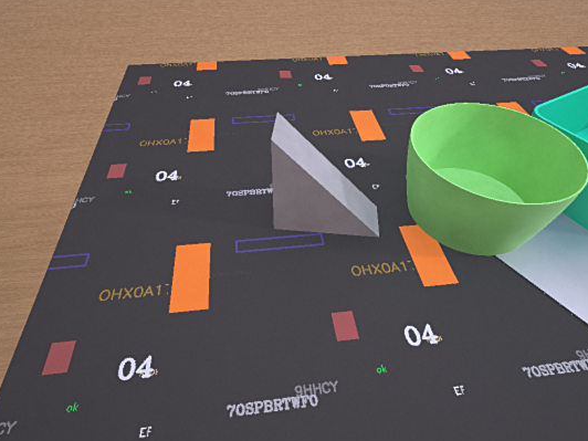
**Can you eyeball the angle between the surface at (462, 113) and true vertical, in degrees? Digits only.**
5

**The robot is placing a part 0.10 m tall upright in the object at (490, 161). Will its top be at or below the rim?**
nope

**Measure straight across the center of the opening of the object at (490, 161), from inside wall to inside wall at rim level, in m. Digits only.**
0.14

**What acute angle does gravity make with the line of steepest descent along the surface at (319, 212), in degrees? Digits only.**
0

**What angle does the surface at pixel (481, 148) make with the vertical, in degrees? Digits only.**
12

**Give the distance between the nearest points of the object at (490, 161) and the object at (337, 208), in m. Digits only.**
0.03

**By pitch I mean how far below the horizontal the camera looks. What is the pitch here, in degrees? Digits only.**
47

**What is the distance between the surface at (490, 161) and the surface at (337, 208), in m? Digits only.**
0.19

